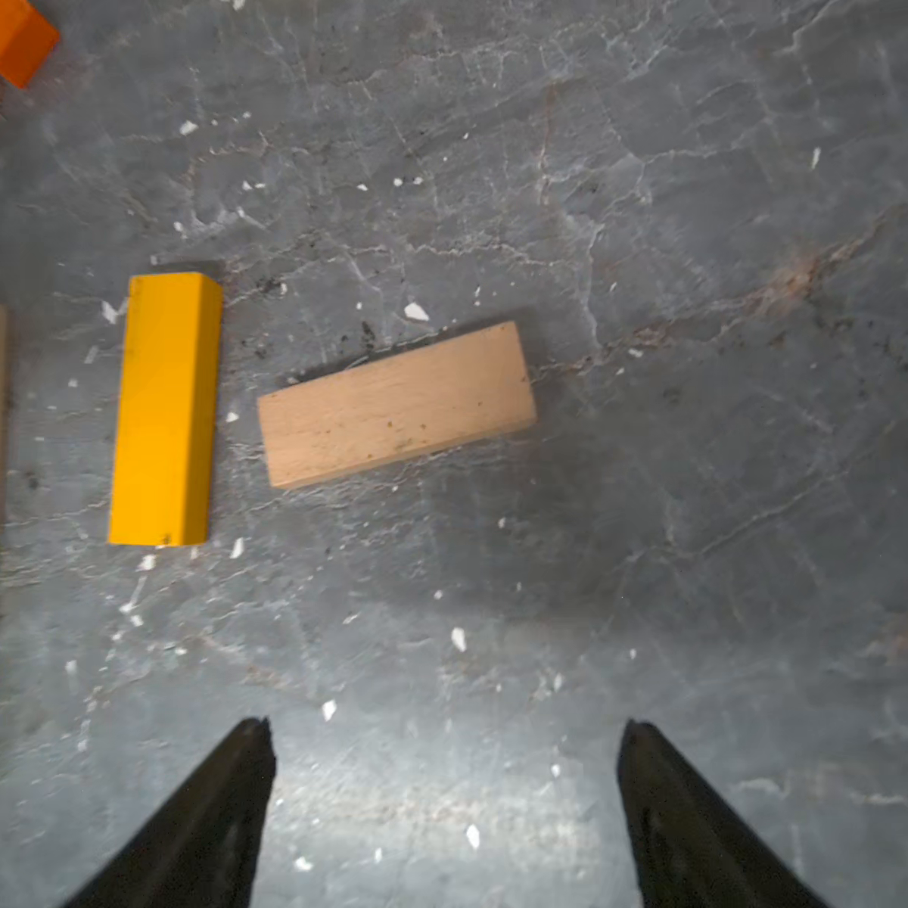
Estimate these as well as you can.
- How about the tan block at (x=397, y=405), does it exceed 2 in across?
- No.
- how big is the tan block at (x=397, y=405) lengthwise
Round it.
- About 4 in.
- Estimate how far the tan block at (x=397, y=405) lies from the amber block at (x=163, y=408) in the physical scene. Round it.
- About 3 in.
